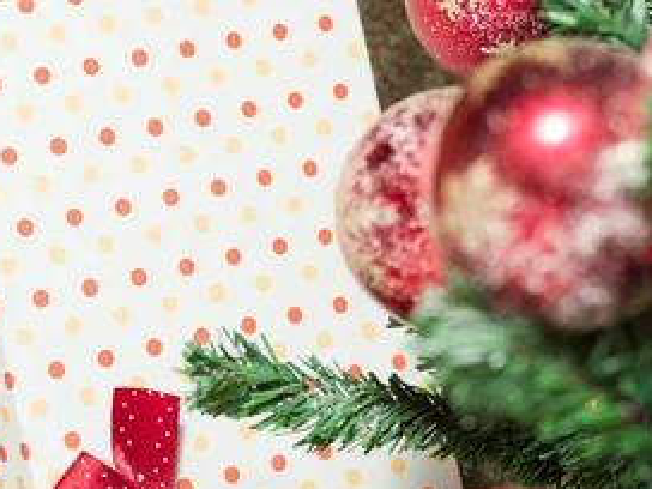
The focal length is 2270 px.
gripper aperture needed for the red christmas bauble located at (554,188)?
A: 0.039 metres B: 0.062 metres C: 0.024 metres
B
